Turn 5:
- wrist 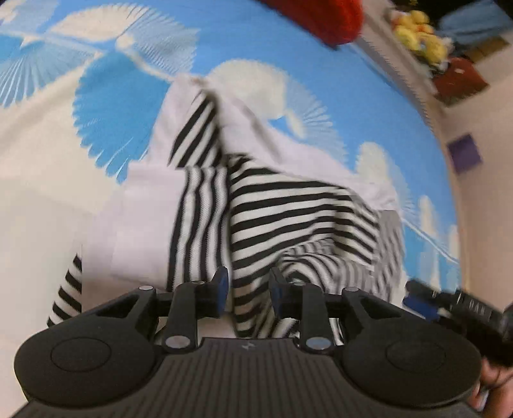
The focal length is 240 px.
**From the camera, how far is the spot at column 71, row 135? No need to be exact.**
The camera is 185 mm from the spot at column 71, row 135.

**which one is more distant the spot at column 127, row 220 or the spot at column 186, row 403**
The spot at column 127, row 220 is further.

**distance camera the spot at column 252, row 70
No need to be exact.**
Roughly 346 mm from the viewpoint.

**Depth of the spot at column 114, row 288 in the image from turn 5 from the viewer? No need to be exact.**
Looks like 169 mm.

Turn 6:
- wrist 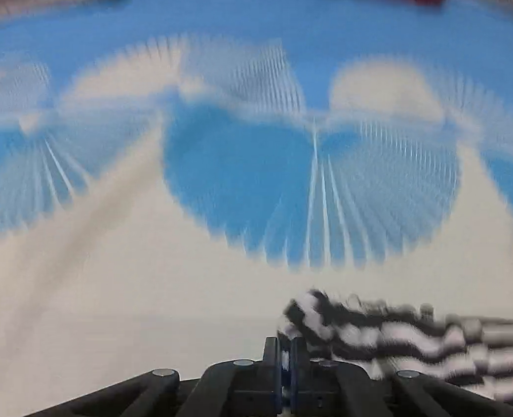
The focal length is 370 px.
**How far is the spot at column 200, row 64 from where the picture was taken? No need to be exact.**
Somewhere near 369 mm.

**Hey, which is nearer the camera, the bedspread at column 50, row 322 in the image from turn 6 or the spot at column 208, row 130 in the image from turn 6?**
The nearer one is the bedspread at column 50, row 322 in the image from turn 6.

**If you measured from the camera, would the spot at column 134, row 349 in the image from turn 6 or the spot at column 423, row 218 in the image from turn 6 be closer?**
I'd say the spot at column 134, row 349 in the image from turn 6.

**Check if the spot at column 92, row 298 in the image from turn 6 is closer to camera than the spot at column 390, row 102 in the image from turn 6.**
Yes

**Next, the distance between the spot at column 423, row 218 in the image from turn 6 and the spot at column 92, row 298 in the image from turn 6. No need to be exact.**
Roughly 227 mm in a straight line.

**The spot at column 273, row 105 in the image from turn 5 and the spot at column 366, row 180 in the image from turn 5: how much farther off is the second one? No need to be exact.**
About 77 mm.

